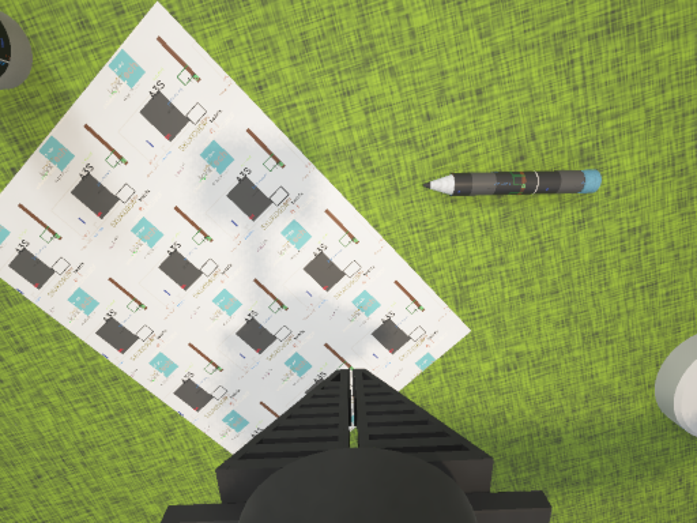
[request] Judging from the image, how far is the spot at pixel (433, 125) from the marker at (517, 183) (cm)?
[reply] 6.6
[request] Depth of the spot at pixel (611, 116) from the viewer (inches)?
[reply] 9.3
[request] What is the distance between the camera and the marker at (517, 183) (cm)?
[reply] 23.0
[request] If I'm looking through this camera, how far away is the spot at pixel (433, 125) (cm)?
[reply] 23.3
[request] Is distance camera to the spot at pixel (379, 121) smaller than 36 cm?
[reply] Yes.
